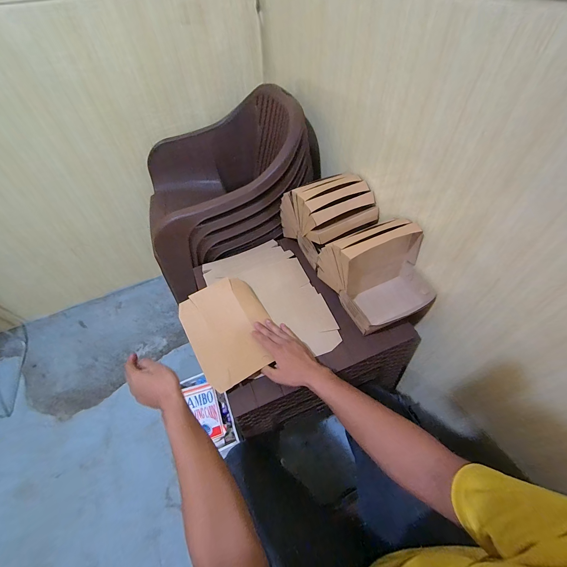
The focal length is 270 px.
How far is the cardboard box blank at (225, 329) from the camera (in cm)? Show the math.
Endpoints: (207, 286), (252, 375)
Physical size ≈ 23.1 cm
Size in the image = √((252 − 207)² + (375 − 286)²) = 100 px
Depth = focal length × physical size / size in the image = 270 × 23.1 / 100 = 62.4 cm
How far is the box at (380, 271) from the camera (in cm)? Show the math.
Endpoints: (415, 223), (364, 334)
Physical size ≈ 27.1 cm
Size in the image = √((415 − 364)² + (334 − 223)²) = 122 px
Depth = focal length × physical size / size in the image = 270 × 27.1 / 122 = 60.0 cm
